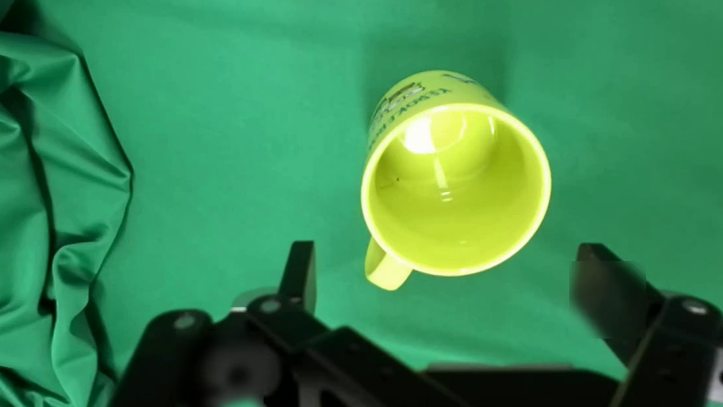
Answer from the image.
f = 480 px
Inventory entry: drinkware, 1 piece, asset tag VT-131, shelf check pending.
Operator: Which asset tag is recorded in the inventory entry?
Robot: VT-131
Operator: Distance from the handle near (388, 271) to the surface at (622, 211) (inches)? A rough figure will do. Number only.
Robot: 7
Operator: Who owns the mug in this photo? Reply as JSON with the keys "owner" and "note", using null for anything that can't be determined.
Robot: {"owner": null, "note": "The photo does not show who owns the mug."}
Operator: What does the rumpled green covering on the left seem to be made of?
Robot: Cloth or fabric
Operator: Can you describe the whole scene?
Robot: A yellow-green mug with printing on its outside is seen from above, resting on a green surface with its open top tilted toward the camera. Rumpled green cloth lies along the left side. Black gripper parts reach into view along the bottom and right edges.
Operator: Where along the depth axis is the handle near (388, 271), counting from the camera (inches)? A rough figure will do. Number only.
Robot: 10
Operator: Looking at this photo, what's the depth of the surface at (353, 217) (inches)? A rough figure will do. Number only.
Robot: 13
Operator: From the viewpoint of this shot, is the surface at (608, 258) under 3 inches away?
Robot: No
